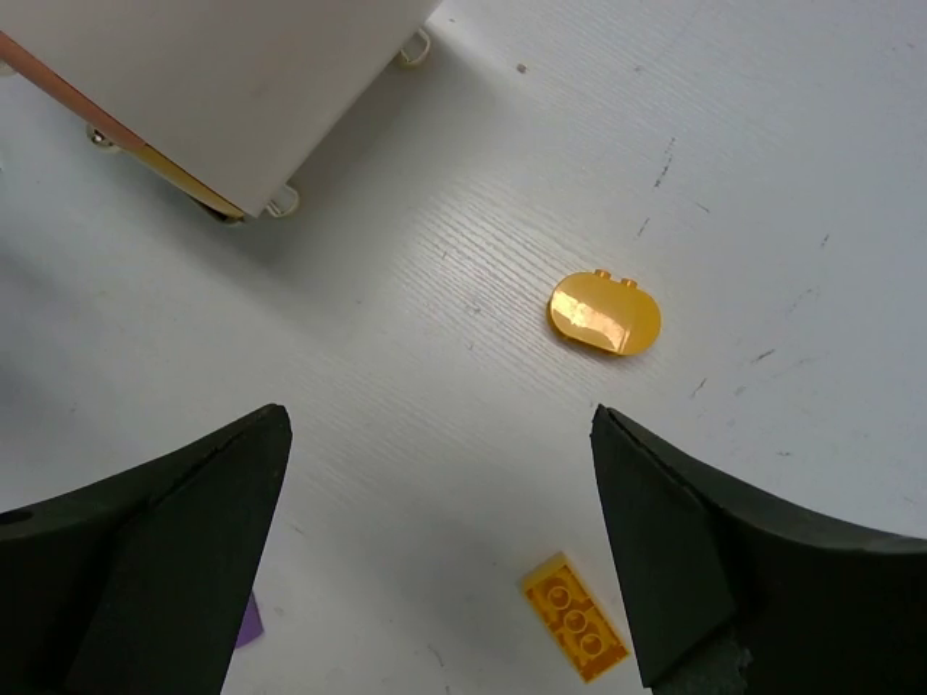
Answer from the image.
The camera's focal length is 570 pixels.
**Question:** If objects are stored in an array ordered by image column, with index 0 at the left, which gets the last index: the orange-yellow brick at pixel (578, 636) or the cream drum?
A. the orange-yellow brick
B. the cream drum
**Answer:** A

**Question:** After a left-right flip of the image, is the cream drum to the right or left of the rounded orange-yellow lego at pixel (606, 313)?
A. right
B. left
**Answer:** A

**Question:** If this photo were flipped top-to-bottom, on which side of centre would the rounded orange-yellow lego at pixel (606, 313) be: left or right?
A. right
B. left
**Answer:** A

